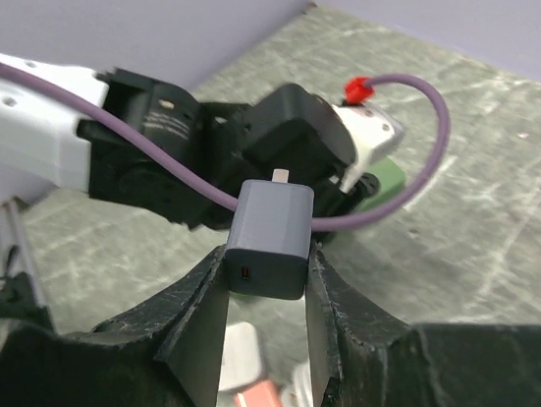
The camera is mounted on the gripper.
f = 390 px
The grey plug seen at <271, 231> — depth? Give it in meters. approximately 0.13 meters
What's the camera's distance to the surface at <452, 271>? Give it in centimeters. approximately 40 centimeters
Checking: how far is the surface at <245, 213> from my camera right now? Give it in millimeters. approximately 133 millimeters
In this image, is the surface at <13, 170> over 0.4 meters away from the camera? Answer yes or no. yes
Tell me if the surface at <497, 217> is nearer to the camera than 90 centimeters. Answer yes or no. yes
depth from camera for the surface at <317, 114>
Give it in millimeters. approximately 241 millimeters
